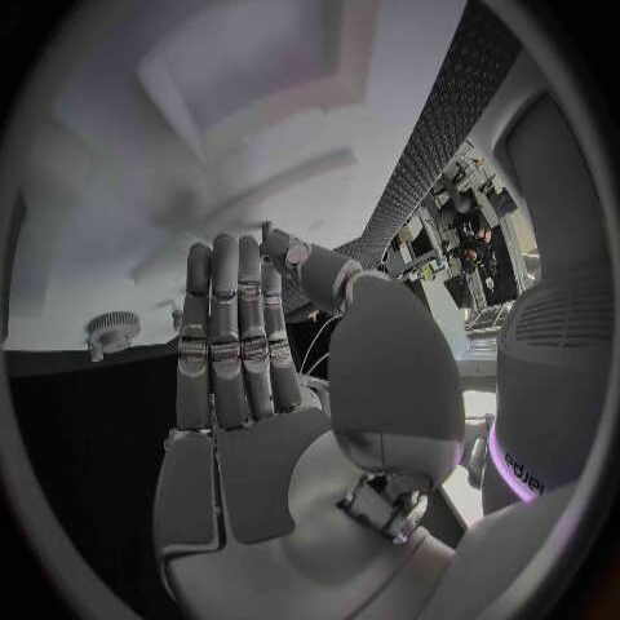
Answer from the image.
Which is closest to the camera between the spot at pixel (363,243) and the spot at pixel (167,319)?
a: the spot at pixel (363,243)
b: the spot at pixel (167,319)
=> b
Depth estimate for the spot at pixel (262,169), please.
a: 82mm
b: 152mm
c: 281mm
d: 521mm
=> a
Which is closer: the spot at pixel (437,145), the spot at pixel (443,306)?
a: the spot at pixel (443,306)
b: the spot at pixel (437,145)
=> b
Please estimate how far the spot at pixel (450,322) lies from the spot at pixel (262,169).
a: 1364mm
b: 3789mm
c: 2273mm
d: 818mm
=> b
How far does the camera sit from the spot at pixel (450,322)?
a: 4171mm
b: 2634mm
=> b
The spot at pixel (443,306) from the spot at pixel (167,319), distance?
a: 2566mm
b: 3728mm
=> b
